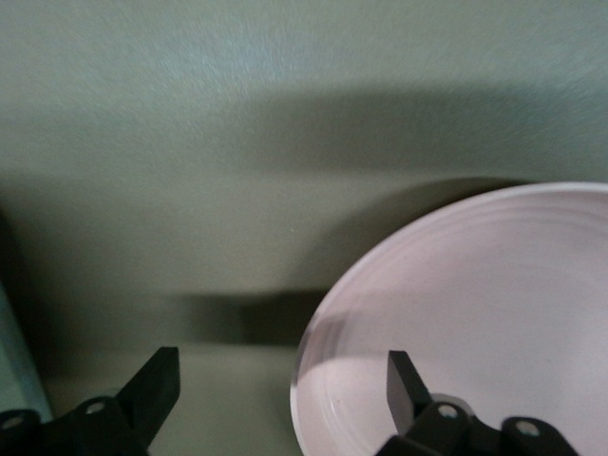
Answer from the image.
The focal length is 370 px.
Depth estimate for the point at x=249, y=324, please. 182 millimeters
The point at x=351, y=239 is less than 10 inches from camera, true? Yep
